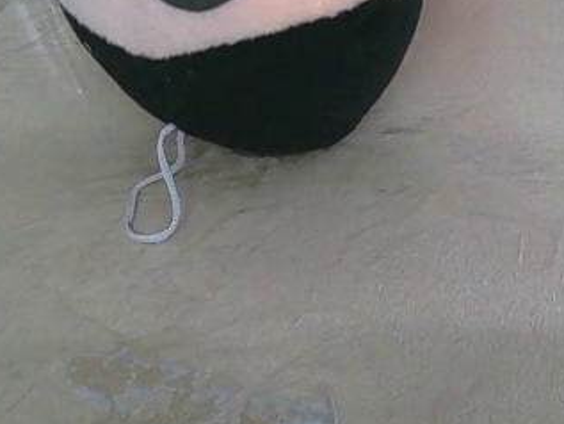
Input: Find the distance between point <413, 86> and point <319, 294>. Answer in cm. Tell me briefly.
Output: A straight line from point <413, 86> to point <319, 294> would be 8.9 centimeters long.
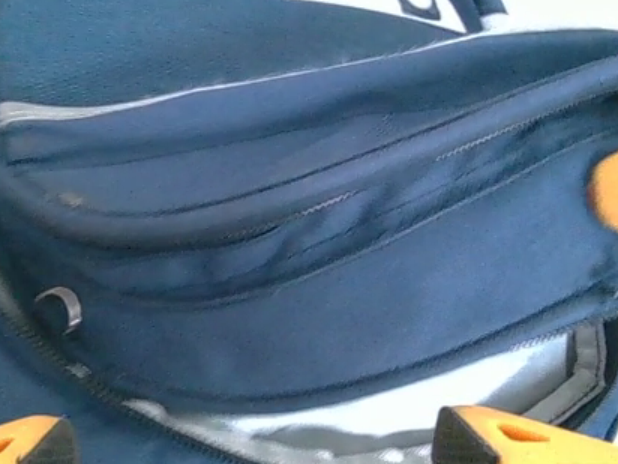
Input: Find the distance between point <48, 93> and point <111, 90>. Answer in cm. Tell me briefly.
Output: A straight line from point <48, 93> to point <111, 90> would be 2.0 centimeters long.
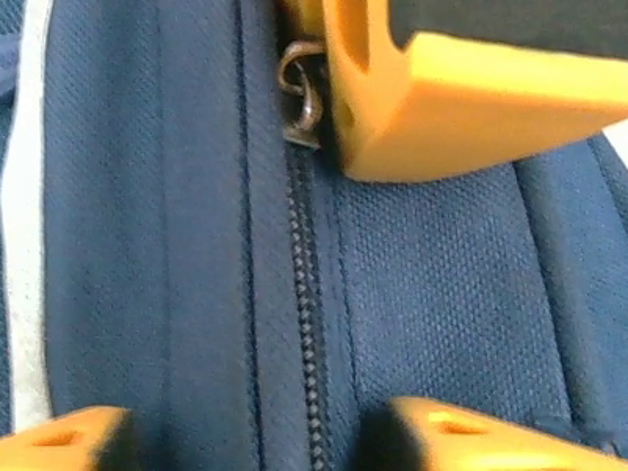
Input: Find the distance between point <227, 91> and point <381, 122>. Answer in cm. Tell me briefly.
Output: A straight line from point <227, 91> to point <381, 122> would be 3.0 centimeters long.
